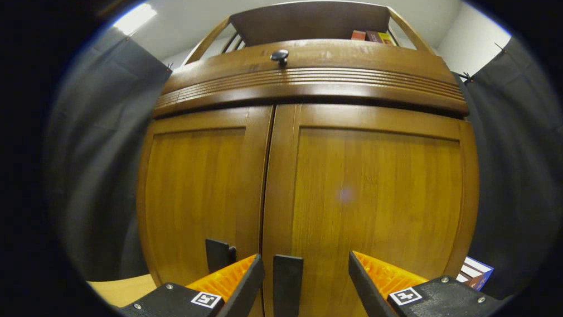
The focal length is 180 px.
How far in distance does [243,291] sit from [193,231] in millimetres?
179

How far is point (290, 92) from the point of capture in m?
0.23

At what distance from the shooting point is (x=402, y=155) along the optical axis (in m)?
0.17

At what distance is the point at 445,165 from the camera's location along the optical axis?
148 millimetres

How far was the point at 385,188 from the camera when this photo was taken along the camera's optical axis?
0.17m

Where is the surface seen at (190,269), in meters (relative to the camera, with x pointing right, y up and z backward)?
(-0.162, -0.205, -0.216)

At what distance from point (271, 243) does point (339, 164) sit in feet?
0.43

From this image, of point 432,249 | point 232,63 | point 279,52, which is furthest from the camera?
point 232,63

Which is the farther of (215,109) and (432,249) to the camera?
(215,109)

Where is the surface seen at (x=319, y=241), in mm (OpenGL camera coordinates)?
(41, -105, -176)

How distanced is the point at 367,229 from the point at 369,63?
259 mm

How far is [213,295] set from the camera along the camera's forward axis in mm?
66

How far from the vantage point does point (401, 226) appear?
151mm

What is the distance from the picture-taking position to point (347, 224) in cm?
17.2

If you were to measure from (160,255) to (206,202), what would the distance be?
19.4 centimetres

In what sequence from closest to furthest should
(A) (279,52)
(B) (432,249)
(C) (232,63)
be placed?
(B) (432,249) < (A) (279,52) < (C) (232,63)

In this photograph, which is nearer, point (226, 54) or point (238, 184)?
point (238, 184)

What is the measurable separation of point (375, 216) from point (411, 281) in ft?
0.35

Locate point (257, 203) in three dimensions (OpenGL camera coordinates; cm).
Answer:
(-3.0, -6.2, -20.9)

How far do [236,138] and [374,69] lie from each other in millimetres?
227

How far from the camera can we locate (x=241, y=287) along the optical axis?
8.6cm

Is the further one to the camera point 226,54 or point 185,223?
point 226,54

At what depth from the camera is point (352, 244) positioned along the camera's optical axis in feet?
0.54
